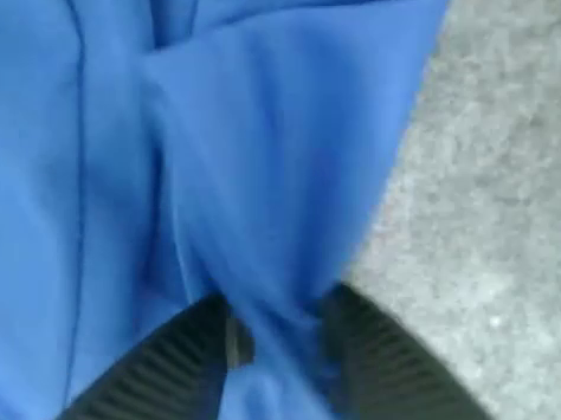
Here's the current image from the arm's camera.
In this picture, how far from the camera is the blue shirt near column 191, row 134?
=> 10.6 centimetres
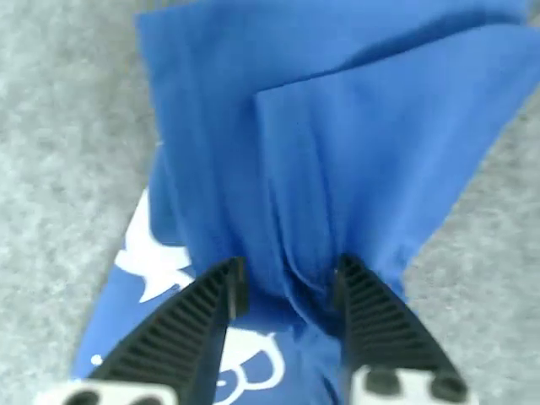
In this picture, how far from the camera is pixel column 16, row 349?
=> 17.1 centimetres
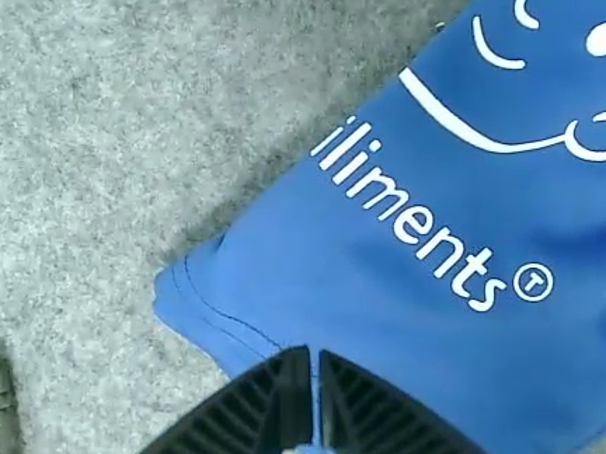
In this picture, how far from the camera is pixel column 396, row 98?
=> 19.4 centimetres
